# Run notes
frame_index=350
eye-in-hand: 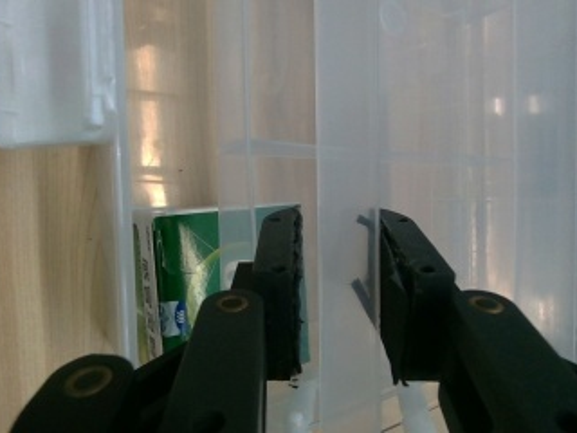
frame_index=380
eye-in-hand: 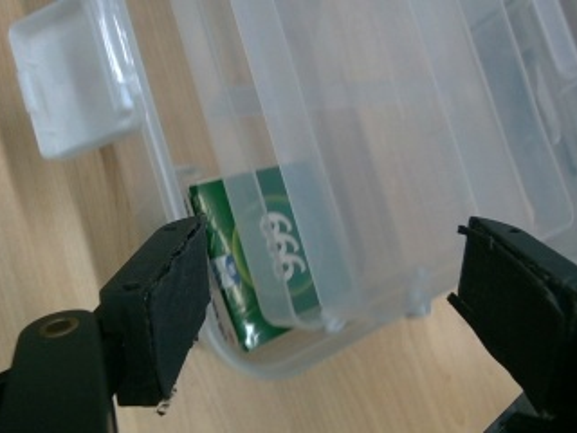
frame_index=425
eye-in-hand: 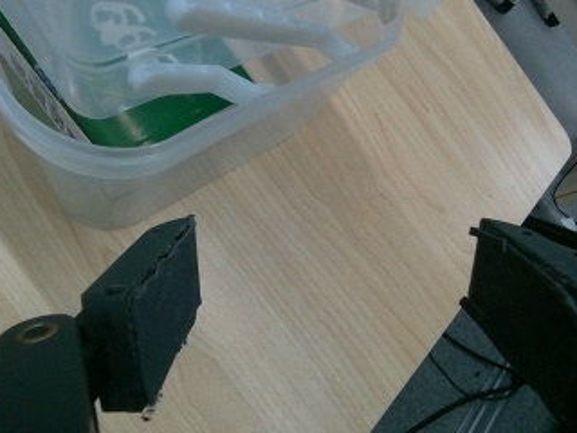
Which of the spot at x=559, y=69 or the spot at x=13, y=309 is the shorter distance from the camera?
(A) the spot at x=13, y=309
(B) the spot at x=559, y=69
A
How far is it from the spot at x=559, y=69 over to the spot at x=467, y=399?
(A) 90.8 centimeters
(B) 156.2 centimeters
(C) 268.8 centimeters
B
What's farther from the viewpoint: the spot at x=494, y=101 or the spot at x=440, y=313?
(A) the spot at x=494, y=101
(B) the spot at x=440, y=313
A
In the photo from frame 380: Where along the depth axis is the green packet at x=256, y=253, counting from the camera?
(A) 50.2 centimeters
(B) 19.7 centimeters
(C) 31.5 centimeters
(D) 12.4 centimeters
B
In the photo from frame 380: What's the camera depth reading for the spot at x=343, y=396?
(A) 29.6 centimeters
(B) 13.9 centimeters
A
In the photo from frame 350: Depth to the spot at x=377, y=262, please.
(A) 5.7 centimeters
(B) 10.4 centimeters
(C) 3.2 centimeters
B
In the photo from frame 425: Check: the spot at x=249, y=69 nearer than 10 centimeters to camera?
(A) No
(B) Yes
A
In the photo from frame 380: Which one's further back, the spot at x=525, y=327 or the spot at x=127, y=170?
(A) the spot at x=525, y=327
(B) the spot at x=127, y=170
B
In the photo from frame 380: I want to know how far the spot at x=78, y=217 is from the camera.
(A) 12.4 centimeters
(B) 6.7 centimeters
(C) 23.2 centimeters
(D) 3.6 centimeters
C
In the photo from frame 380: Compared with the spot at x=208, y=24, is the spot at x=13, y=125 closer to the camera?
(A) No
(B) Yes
B
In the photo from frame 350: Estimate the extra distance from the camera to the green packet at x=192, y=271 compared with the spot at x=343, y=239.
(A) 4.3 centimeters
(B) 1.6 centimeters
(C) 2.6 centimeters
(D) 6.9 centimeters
D
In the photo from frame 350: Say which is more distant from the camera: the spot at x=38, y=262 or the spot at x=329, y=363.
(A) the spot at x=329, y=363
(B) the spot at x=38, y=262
B
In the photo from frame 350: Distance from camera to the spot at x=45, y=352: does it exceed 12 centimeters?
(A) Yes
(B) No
A
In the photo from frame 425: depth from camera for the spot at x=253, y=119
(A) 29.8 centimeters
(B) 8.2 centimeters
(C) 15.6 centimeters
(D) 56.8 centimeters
C
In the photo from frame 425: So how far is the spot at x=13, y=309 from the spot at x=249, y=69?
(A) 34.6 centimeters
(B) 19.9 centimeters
B
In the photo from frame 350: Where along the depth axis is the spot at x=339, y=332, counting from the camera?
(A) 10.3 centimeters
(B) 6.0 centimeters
A
